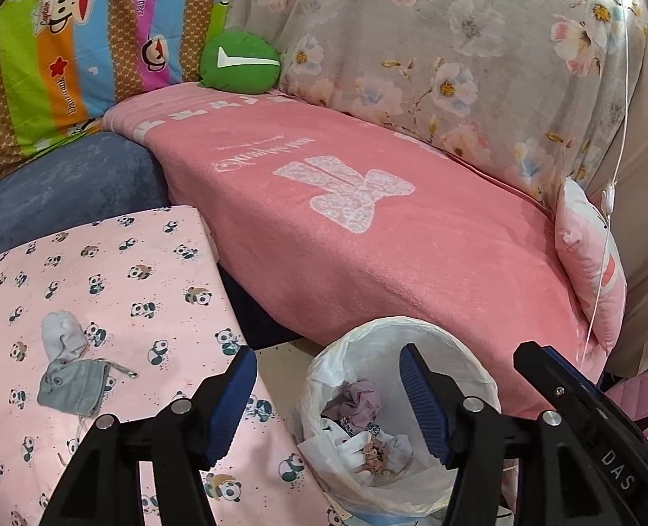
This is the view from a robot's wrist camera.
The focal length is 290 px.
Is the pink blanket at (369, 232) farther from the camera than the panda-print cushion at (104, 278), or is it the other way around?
pink blanket
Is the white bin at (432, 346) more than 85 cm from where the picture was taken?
nope
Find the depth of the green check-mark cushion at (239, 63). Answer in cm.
91
